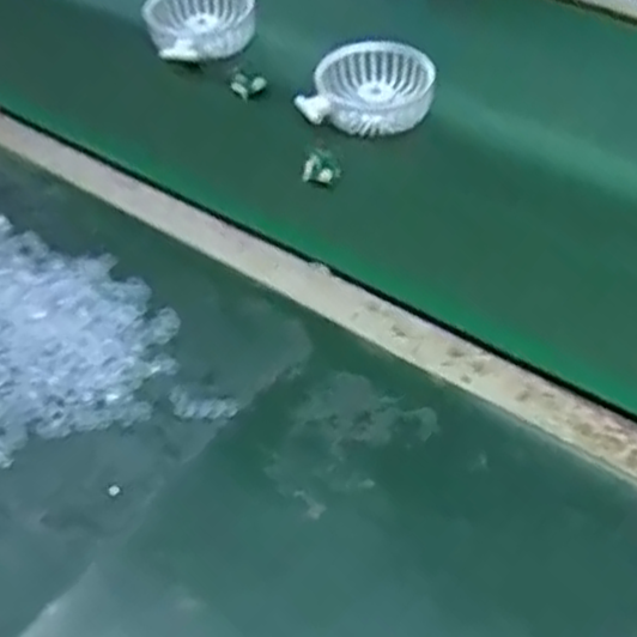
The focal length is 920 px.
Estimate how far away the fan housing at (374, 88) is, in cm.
72.7
